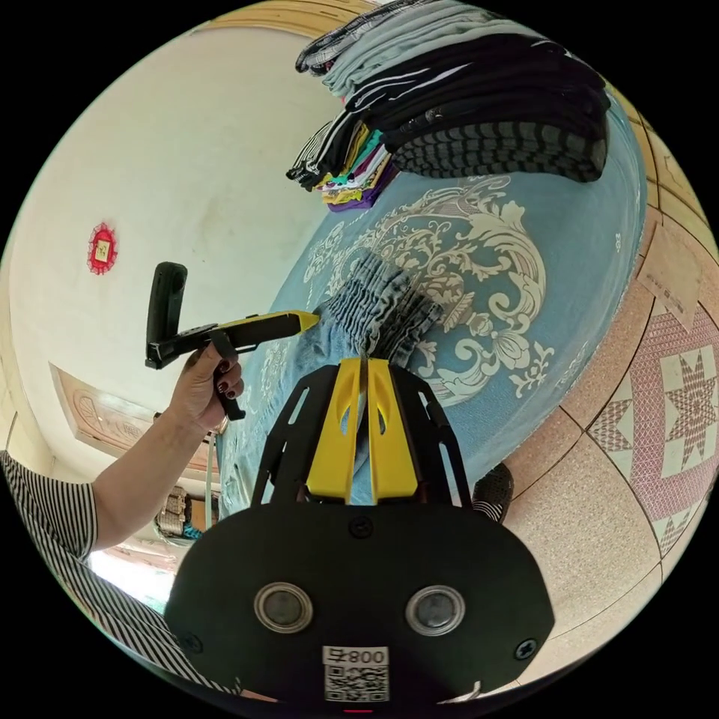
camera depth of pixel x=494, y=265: 0.160 meters
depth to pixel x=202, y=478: 1.615 meters
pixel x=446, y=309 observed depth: 0.194 meters
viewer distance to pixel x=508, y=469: 0.484 meters
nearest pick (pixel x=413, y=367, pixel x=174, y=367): pixel x=413, y=367
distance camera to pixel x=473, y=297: 0.172 meters
